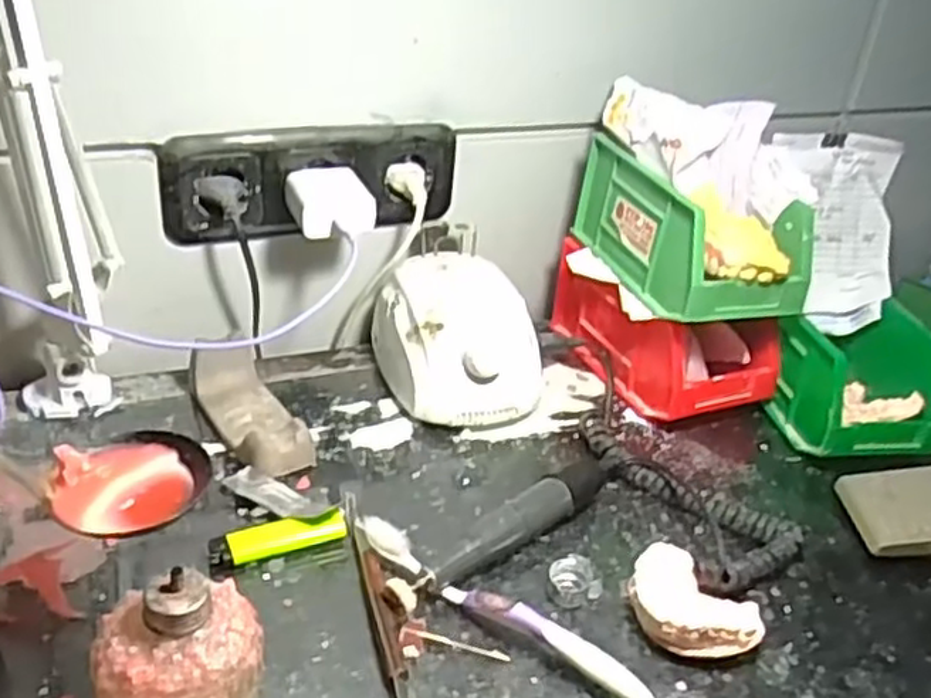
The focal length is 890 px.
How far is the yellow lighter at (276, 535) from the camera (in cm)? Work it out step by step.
Edge pixels: (208, 556), (344, 520)
Actual span ≈ 8.3 cm
Span in pixels = √((344 − 208)² + (556 − 520)²) = 141 px
Depth = focal length × actual span / span in pixels = 890 × 8.3 / 141 = 52.4 cm
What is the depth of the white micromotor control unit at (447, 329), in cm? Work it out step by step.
Edge pixels: (457, 252), (457, 427)
Actual span ≈ 13.2 cm
Span in pixels = 427 − 252 = 175 px
Depth = focal length × actual span / span in pixels = 890 × 13.2 / 175 = 67.1 cm
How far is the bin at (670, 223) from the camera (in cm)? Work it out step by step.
Edge pixels: (576, 205), (808, 287)
Actual span ≈ 18.3 cm
Span in pixels = √((808 − 576)² + (287 − 205)²) = 246 px
Depth = focal length × actual span / span in pixels = 890 × 18.3 / 246 = 66.2 cm
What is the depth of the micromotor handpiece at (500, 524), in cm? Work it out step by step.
Edge pixels: (416, 587), (605, 469)
Actual span ≈ 13.3 cm
Span in pixels = √((605 − 416)² + (587 − 469)²) = 223 px
Depth = focal length × actual span / span in pixels = 890 × 13.3 / 223 = 53.1 cm
